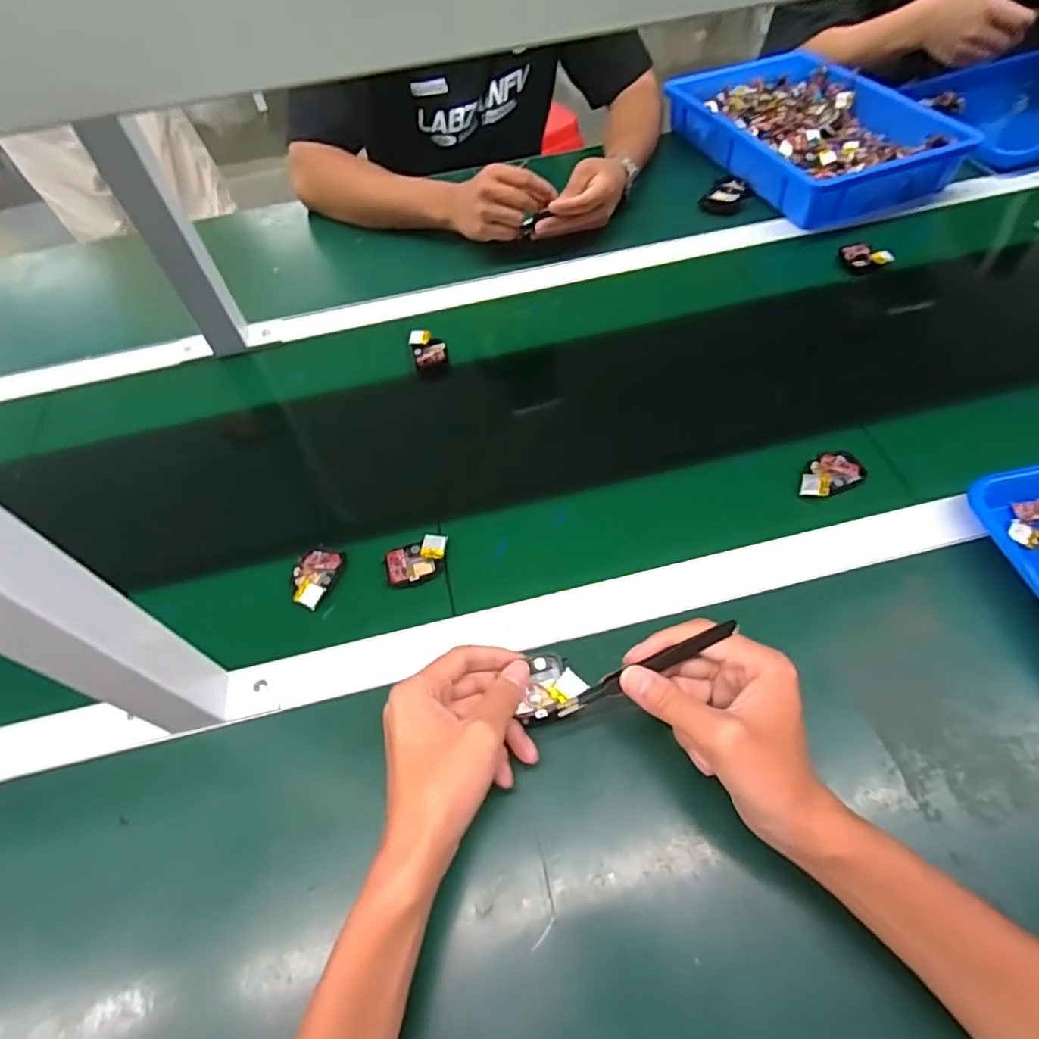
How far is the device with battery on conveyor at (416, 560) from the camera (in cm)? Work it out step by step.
Edge pixels: (385, 568), (448, 541)
Physical size ≈ 5.9 cm
Size in pixels = √((448 - 385)² + (568 - 541)²) = 69 px
Focal length ≈ 590 px
Distance = focal length × physical size / size in pixels = 590 × 5.9 / 69 = 50.4 cm
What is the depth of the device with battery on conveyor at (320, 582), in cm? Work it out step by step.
Edge pixels: (331, 549), (297, 604)
Physical size ≈ 5.5 cm
Size in pixels = √((331 - 297)² + (604 - 549)²) = 65 px
Distance = focal length × physical size / size in pixels = 590 × 5.5 / 65 = 49.9 cm
